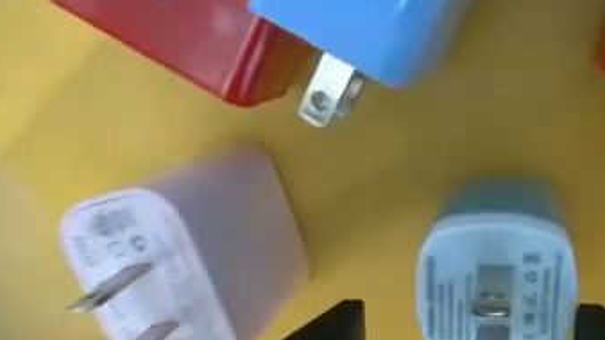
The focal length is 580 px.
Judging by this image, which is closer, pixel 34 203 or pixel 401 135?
pixel 401 135

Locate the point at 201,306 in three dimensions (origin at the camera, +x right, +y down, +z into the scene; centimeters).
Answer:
(-1.9, 2.6, 11.4)

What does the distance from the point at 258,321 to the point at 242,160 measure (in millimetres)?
39

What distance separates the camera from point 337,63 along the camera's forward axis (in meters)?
0.104

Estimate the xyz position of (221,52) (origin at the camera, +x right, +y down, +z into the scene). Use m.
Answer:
(-0.015, -0.022, 0.117)

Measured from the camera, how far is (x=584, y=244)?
0.129 m

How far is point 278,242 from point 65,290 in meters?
0.079

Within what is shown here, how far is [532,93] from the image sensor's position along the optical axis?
0.125 meters

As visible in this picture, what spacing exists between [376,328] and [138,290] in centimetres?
6.5

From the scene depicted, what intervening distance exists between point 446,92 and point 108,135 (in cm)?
9.0

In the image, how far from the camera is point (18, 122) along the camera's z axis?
0.173 metres

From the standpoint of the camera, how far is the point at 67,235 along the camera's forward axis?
11.9cm

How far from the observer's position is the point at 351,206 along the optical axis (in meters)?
0.147

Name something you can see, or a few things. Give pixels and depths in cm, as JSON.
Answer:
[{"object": "yellow tray", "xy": [371, 204], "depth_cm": 14.5}, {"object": "pale-blue charger", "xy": [498, 278], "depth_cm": 10.0}]

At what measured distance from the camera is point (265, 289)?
13.0 cm

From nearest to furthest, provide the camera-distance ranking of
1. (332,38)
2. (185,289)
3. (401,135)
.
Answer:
(332,38), (185,289), (401,135)

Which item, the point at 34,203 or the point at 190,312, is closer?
the point at 190,312

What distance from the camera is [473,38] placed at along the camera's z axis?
0.416 ft
